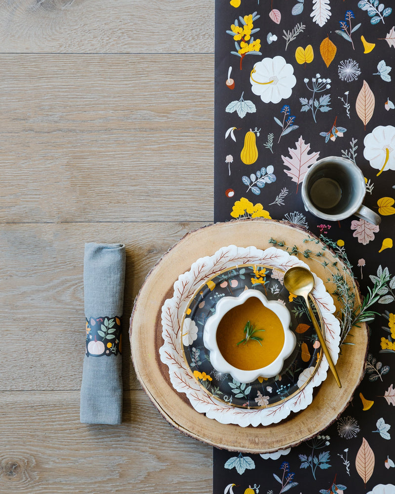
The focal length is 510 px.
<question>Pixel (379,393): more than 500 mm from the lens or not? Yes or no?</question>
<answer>yes</answer>
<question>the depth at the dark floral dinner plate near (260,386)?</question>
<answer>about 722 mm</answer>
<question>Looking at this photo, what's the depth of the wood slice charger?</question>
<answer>about 749 mm</answer>
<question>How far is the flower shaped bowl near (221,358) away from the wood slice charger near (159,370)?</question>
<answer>about 108 mm</answer>
